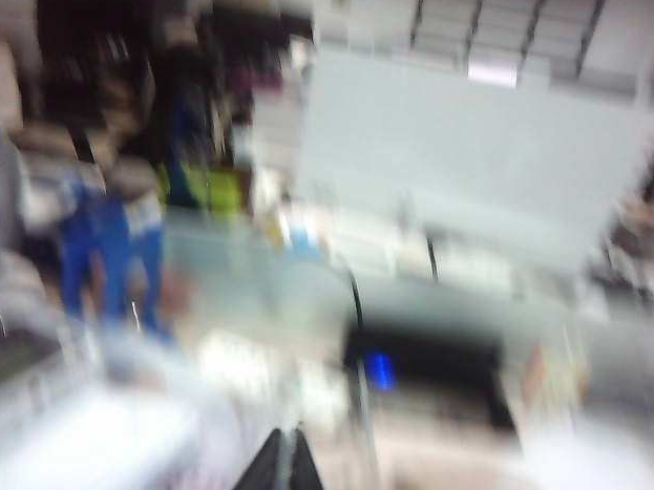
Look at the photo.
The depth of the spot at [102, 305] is 60.5 cm.
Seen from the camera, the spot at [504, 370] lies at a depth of 71.3 cm.
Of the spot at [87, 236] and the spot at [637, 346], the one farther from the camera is the spot at [637, 346].
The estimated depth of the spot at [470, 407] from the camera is 64.7 cm.
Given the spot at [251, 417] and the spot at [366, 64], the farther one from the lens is the spot at [366, 64].
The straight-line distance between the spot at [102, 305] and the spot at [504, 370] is 57.0 cm.
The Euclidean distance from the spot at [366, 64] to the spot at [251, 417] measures 57.0 cm.
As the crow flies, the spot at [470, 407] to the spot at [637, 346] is 26.2 cm.
